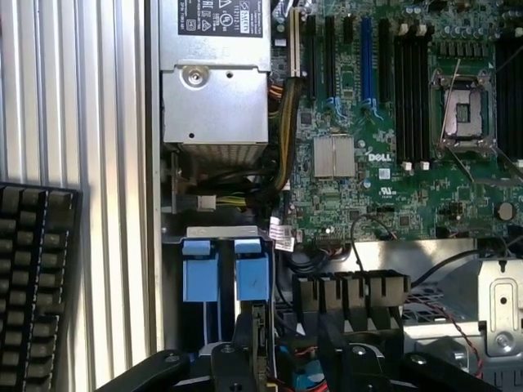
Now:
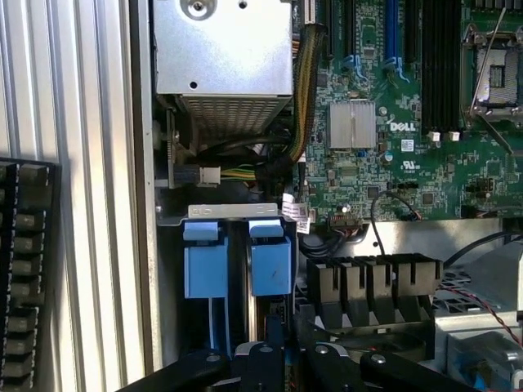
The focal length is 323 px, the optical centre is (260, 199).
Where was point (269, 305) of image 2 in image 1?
[251, 309]
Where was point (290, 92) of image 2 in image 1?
[266, 139]
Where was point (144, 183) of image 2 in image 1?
[152, 209]
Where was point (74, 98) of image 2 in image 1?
[95, 134]
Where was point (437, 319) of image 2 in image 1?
[406, 328]
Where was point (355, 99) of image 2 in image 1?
[336, 134]
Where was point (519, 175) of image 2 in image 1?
[488, 200]
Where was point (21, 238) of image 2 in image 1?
[47, 254]
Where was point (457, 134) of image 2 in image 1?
[427, 164]
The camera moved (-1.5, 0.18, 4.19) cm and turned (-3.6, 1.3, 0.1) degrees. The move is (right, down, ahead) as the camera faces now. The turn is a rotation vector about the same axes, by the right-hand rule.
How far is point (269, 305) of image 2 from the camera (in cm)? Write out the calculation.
Match in image 1: (251, 309)
Lens distortion: small
Corrected for the turn = (251, 309) rotated by (3.6, -1.3, -0.1) degrees = (244, 287)
Disparity in x = 244 - 269 = -25 px
Pixels from centre = 244 - 260 = -16 px
Depth = (focal length * move right - pixels from centre * move ahead) / disparity = (323 * (-1.5) - (-16) * 4.19) / (-25) = (-484.5 - (-67.04)) / (-25) = -417.46 / (-25) = 16.7 cm
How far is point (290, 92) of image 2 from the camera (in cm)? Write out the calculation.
Match in image 1: (266, 139)
Lens distortion: small
Corrected for the turn = (266, 139) rotated by (3.6, -1.3, -0.1) degrees = (259, 118)
Disparity in x = 259 - 290 = -31 px
Pixels from centre = 259 - 260 = -1 px
Depth = (focal length * move right - pixels from centre * move ahead) / disparity = (323 * (-1.5) - (-1) * 4.19) / (-31) = (-484.5 - (-4.19)) / (-31) = -480.31 / (-31) = 15.5 cm
